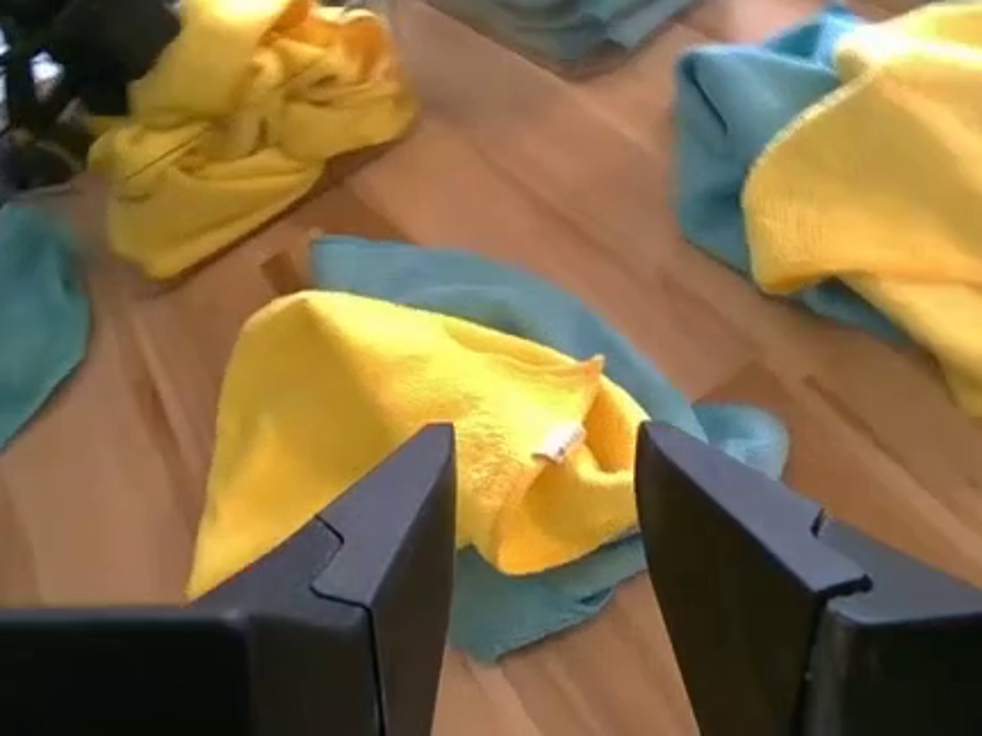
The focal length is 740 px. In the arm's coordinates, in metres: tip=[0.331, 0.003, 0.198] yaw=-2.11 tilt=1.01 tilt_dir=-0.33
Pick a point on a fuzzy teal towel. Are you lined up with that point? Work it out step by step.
Fuzzy teal towel: at (748, 85)
Going straight down, the gripper lands at: (694, 691)
Gap right in the picture ~ 0.070 m
Gap up in the picture ~ 0.249 m
Picture right, in the arm's axes = (cos(yaw), sin(yaw)) = (cos(-2.11), sin(-2.11)) = (-0.513, -0.858)
Picture up, in the arm's axes = (-sin(yaw), cos(yaw)) = (0.858, -0.513)
Move = gap right * picture right + gap up * picture up = 0.070 * (-0.513, -0.858) + 0.249 * (0.858, -0.513) = (0.178, -0.188) m
New position = tip + move = (0.331, 0.003) + (0.178, -0.188) = (0.509, -0.185) m
Distance to move = sqrt(0.178**2 + (-0.188)**2) = 0.259 m
Lined up (within 0.02 m)? 0.259 >= 0.02, so no
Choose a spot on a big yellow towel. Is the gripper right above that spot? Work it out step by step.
Big yellow towel: at (944, 192)
Going straight down, the gripper lands at: (694, 691)
Gap right in the picture ~ 0.129 m
Gap up in the picture ~ 0.167 m
Picture right, in the arm's axes = (cos(yaw), sin(yaw)) = (cos(-2.11), sin(-2.11)) = (-0.513, -0.858)
Picture up, in the arm's axes = (-sin(yaw), cos(yaw)) = (0.858, -0.513)
Move = gap right * picture right + gap up * picture up = 0.129 * (-0.513, -0.858) + 0.167 * (0.858, -0.513) = (0.077, -0.196) m
New position = tip + move = (0.331, 0.003) + (0.077, -0.196) = (0.408, -0.193) m
Distance to move = sqrt(0.077**2 + (-0.196)**2) = 0.211 m
Lined up (within 0.02 m)? 0.211 >= 0.02, so no
